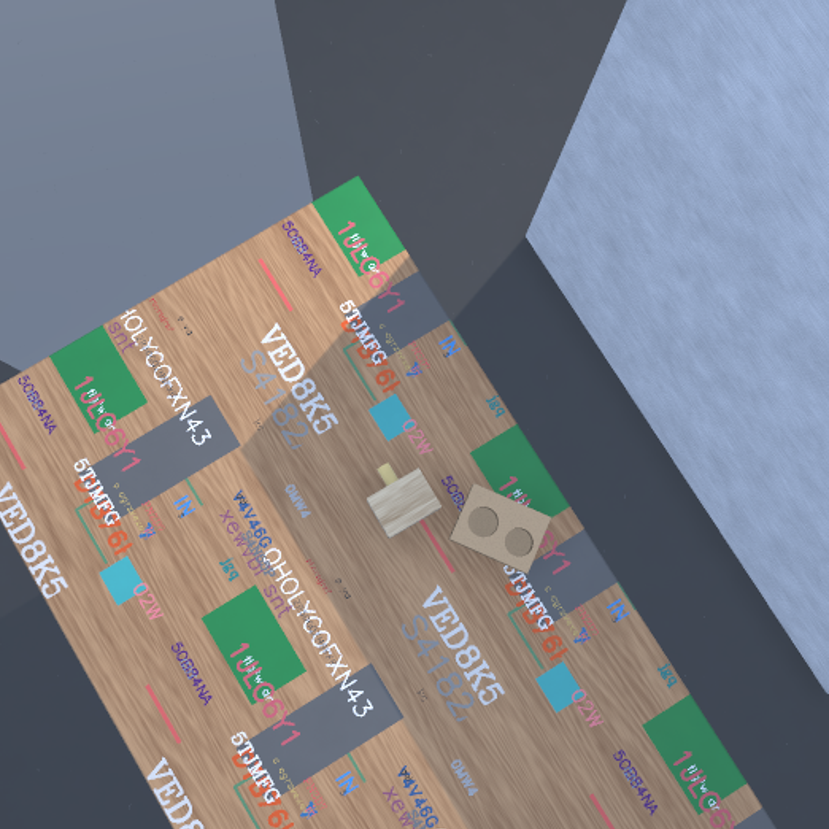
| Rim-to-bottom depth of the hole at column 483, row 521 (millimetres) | 13 mm |
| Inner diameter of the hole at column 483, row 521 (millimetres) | 32 mm |
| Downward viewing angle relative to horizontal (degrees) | 80 deg |
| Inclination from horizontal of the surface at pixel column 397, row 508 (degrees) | 0 deg |
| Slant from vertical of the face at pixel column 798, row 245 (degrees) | 0 deg |
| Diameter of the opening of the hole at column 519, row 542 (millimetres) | 30 mm |
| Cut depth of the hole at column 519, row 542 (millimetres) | 13 mm |
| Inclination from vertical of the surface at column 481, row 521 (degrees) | 90 deg |
